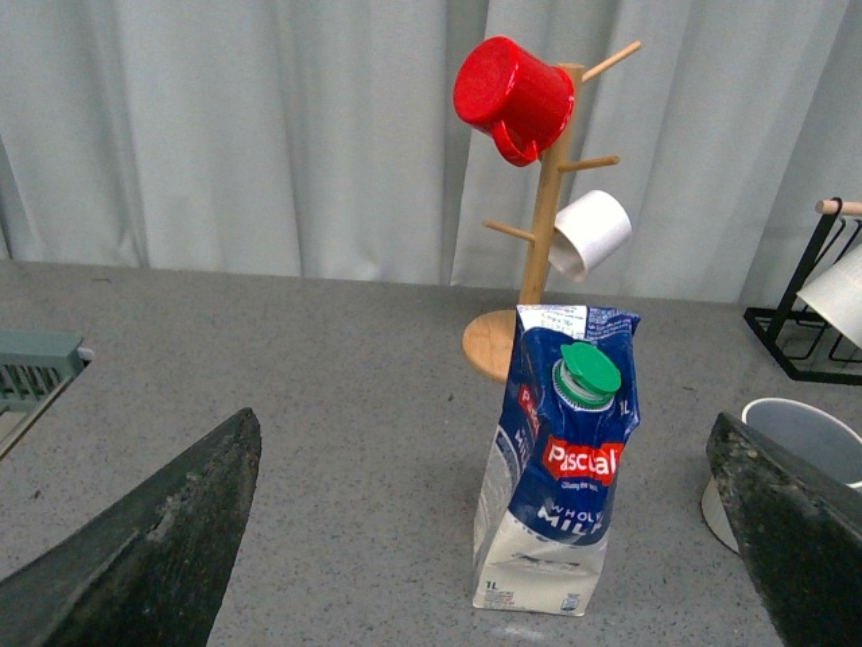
For reaching the cup, does the red mug go up or down in the picture?
down
Is moving left what the cup must do to come in line with the stationary gripper? Reply YES or NO.
YES
Does a 70 centimeters forward stroke of the gripper leave the fingertips short of the red mug? Reply YES or NO.
NO
with the red mug stationary, does the gripper need to move left to line up with it? Reply YES or NO.
NO
